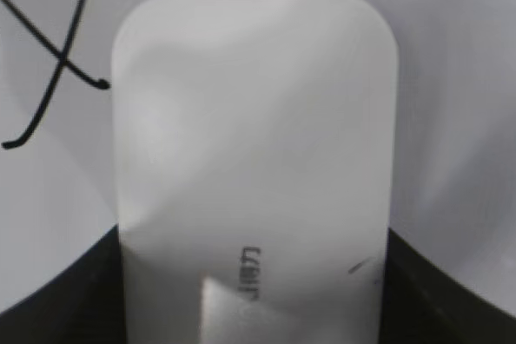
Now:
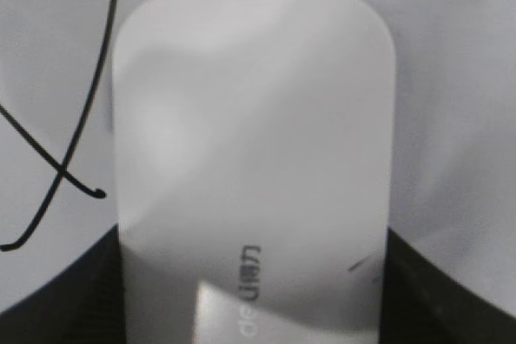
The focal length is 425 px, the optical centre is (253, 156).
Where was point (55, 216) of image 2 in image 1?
[59, 117]
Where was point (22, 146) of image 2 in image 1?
[23, 38]
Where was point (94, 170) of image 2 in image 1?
[98, 65]
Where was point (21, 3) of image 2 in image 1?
out of view
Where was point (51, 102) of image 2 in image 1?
out of view
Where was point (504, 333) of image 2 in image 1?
on the gripper
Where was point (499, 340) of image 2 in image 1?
on the gripper
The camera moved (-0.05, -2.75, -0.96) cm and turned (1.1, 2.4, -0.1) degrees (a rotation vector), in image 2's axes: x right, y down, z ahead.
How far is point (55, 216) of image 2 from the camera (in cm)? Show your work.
In image 1: (59, 117)
Lens distortion: small
Corrected for the turn = (59, 117) rotated by (-1.1, -2.4, 0.1) degrees = (37, 124)
Shift in y = 124 - 216 = -92 px
Pixels from centre = 124 - 156 = -32 px
Depth = (focal length * move down - pixels from centre * move ahead) / shift = (425 * (-2.75) - (-32) * (-0.96)) / (-92) = (-1168.75 - 30.72) / (-92) = -1199.47 / (-92) = 13.0 cm
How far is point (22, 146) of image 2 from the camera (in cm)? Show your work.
In image 1: (23, 38)
Lens distortion: small
Corrected for the turn = (23, 38) rotated by (-1.1, -2.4, 0.1) degrees = (1, 44)
Shift in y = 44 - 146 = -102 px
Pixels from centre = 44 - 156 = -112 px
Depth = (focal length * move down - pixels from centre * move ahead) / shift = (425 * (-2.75) - (-112) * (-0.96)) / (-102) = (-1168.75 - 107.52) / (-102) = -1276.27 / (-102) = 12.5 cm
